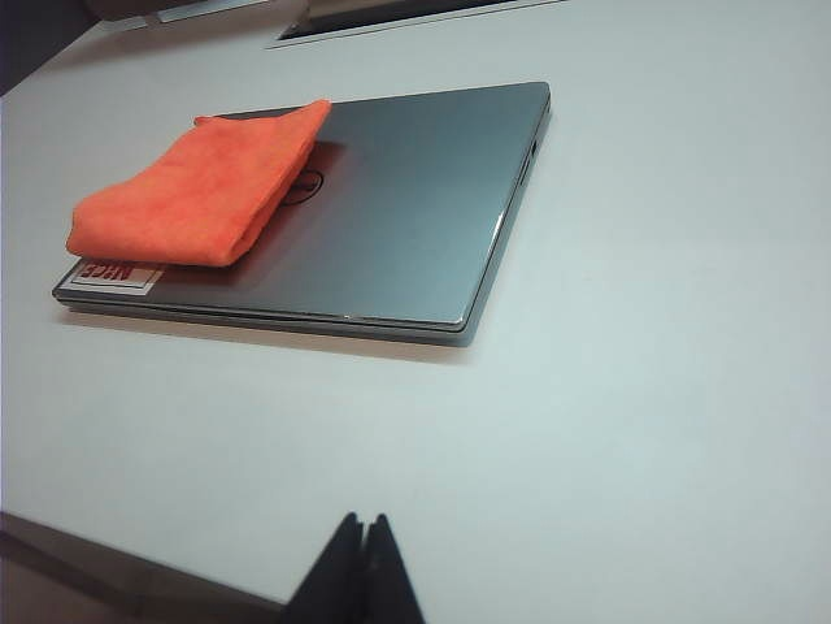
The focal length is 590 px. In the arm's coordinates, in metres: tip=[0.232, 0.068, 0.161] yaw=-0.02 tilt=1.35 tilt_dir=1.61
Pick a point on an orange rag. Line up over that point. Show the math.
Orange rag: at (198, 208)
Going straight down, the gripper lands: below the image
Gap right in the image ≈ -0.189 m
Gap up in the image ≈ 0.300 m
Image right, in the arm's axes = (cos(yaw), sin(yaw)) = (cos(-0.02), sin(-0.02)) = (1.000, -0.020)
Image up, in the arm's axes = (-sin(yaw), cos(yaw)) = (0.020, 1.000)
Move = gap right × image right + gap up × image up = -0.189 × (1.000, -0.020) + 0.300 × (0.020, 1.000) = (-0.183, 0.304) m
New position = tip + move = (0.232, 0.068) + (-0.183, 0.304) = (0.049, 0.372) m
Distance to move = √((-0.183)² + 0.304²) = 0.355 m
Lined up to begin with (within 0.02 m)? 0.355 ≥ 0.02, so no
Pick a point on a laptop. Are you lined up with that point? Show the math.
Laptop: at (382, 246)
Going straight down, the gripper lands: below the image
Gap right in the image ≈ -0.055 m
Gap up in the image ≈ 0.237 m
Image right, in the arm's axes = (cos(yaw), sin(yaw)) = (cos(-0.02), sin(-0.02)) = (1.000, -0.020)
Image up, in the arm's axes = (-sin(yaw), cos(yaw)) = (0.020, 1.000)
Move = gap right × image right + gap up × image up = -0.055 × (1.000, -0.020) + 0.237 × (0.020, 1.000) = (-0.050, 0.238) m
New position = tip + move = (0.232, 0.068) + (-0.050, 0.238) = (0.182, 0.306) m
Distance to move = √((-0.050)² + 0.238²) = 0.243 m
Lined up (within 0.02 m)? 0.243 ≥ 0.02, so no
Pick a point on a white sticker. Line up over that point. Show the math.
White sticker: at (96, 276)
Going straight down, the gripper lands: below the image
Gap right in the image ≈ -0.275 m
Gap up in the image ≈ 0.275 m
Image right, in the arm's axes = (cos(yaw), sin(yaw)) = (cos(-0.02), sin(-0.02)) = (1.000, -0.020)
Image up, in the arm's axes = (-sin(yaw), cos(yaw)) = (0.020, 1.000)
Move = gap right × image right + gap up × image up = -0.275 × (1.000, -0.020) + 0.275 × (0.020, 1.000) = (-0.270, 0.281) m
New position = tip + move = (0.232, 0.068) + (-0.270, 0.281) = (-0.038, 0.349) m
Distance to move = √((-0.270)² + 0.281²) = 0.390 m
Lined up to begin with (within 0.02 m)? 0.390 ≥ 0.02, so no
